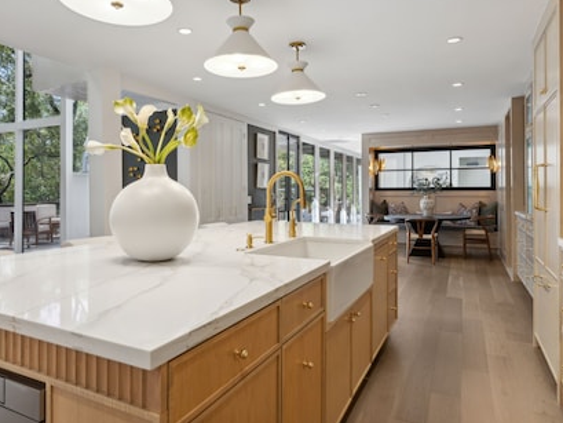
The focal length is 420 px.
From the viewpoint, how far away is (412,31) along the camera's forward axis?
11.1ft

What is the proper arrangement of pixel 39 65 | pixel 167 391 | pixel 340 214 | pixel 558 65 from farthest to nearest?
pixel 340 214, pixel 39 65, pixel 558 65, pixel 167 391

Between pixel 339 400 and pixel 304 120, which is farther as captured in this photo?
pixel 304 120

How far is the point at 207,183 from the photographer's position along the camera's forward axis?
6040 mm

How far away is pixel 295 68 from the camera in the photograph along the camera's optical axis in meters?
3.23

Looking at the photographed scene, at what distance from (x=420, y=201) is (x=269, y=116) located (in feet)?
12.5

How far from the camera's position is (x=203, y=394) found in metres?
0.97

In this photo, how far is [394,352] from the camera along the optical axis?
126 inches

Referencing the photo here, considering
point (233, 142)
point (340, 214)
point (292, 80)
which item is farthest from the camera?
point (340, 214)

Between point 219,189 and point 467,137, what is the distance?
5.56 metres

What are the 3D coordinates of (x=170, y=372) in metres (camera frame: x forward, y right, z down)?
(0.86, -0.23, 0.32)

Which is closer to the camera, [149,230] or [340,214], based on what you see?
[149,230]

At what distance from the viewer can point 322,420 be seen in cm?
181

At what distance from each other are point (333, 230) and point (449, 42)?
6.56ft

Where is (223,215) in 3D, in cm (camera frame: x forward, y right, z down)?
(648, -90, 6)

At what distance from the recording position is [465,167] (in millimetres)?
9418

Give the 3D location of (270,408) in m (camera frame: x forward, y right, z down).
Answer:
(1.31, -0.04, 0.60)

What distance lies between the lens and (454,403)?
247 cm

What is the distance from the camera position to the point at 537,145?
10.6 ft

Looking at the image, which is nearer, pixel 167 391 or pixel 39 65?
pixel 167 391

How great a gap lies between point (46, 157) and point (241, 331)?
5.66 metres

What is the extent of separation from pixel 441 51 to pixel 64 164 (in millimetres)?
4558

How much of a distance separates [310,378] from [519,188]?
560 cm
